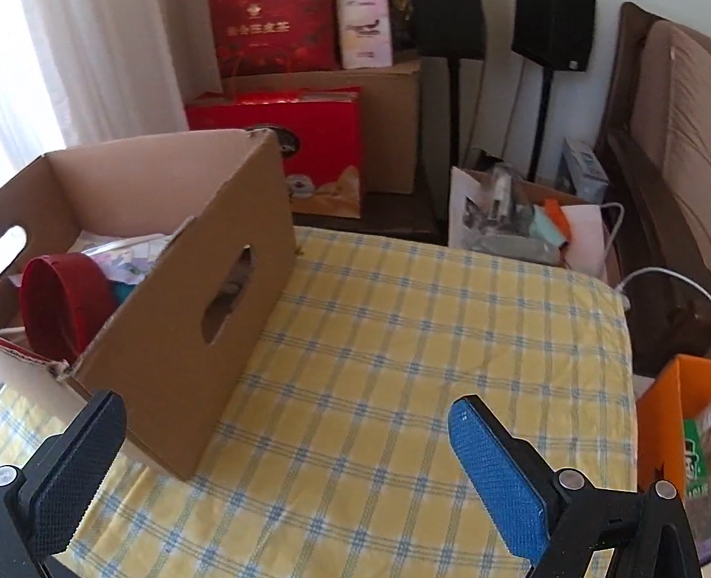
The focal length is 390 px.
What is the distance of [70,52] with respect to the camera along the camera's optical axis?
0.30 meters

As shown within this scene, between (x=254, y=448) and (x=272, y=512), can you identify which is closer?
(x=272, y=512)

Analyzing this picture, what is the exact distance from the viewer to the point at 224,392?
0.904ft

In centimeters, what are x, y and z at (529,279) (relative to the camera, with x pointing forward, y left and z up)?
(37.6, -18.2, 0.9)

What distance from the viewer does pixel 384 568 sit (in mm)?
199

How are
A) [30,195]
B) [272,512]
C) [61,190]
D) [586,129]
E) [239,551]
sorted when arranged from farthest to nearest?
[586,129], [61,190], [30,195], [272,512], [239,551]

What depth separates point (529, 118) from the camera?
0.91 metres

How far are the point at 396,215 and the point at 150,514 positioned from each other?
670 mm

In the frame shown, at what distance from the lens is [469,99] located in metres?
0.93

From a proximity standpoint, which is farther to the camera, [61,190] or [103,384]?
[61,190]

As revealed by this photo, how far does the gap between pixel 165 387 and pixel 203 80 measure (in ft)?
2.22

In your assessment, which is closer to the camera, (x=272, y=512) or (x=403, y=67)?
(x=272, y=512)

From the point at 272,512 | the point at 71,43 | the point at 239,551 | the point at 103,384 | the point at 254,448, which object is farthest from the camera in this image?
the point at 71,43

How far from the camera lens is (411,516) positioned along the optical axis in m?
0.22

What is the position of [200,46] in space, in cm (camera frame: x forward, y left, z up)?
(59.3, 27.7, 46.6)

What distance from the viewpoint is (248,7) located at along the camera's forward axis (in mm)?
548

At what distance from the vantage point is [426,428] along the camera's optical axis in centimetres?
27.1

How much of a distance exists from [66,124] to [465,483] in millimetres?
540

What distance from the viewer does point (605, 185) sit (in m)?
0.75

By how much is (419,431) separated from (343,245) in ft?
0.71

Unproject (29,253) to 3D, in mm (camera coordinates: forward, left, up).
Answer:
(365, 410, 44)

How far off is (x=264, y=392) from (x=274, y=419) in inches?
0.98

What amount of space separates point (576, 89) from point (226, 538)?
1176mm
